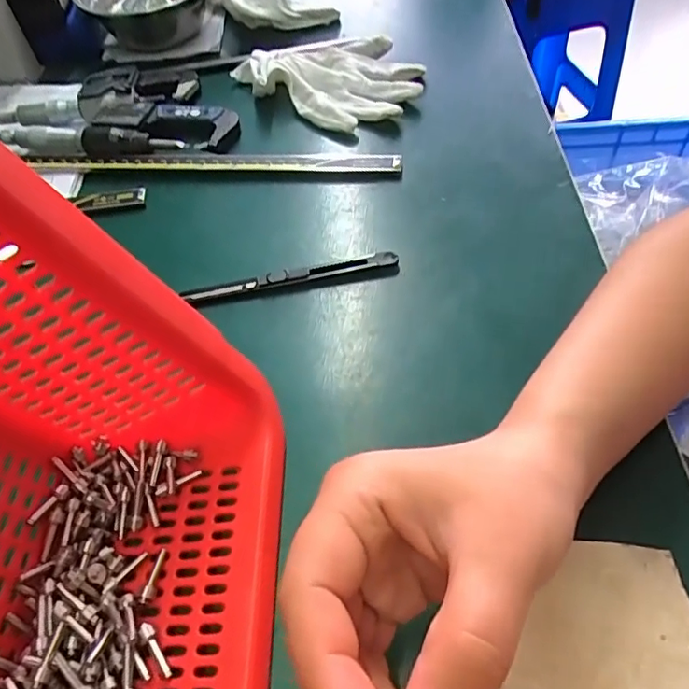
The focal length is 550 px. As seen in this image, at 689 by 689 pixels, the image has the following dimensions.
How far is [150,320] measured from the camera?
0.716 ft

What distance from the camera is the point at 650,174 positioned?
27.34 inches

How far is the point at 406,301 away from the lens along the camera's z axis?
1.099ft

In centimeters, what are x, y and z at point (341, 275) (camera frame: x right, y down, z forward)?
(-0.2, -4.2, 33.8)

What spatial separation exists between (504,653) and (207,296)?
260mm

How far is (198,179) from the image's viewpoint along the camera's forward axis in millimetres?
397

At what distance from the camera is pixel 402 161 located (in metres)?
0.395

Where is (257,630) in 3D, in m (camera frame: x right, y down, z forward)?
(-0.035, 0.115, 0.223)

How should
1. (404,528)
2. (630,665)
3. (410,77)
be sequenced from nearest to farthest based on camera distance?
(404,528) < (630,665) < (410,77)

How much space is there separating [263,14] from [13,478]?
1.362 ft

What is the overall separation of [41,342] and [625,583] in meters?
0.251

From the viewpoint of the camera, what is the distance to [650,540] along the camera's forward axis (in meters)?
0.238

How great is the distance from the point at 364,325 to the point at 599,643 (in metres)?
0.192

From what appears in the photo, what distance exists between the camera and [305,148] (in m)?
0.437

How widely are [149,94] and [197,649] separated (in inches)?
15.70

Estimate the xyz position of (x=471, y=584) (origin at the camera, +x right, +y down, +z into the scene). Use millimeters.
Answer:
(33, 62, 143)

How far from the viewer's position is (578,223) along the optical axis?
1.136 ft

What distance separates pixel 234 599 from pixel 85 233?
0.510 feet

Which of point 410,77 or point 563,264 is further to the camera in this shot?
point 410,77

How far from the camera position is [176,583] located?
0.785 ft

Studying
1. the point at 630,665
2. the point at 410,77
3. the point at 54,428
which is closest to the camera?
the point at 630,665

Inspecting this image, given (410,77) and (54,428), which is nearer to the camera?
(54,428)

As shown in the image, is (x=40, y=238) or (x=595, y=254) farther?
(x=595, y=254)
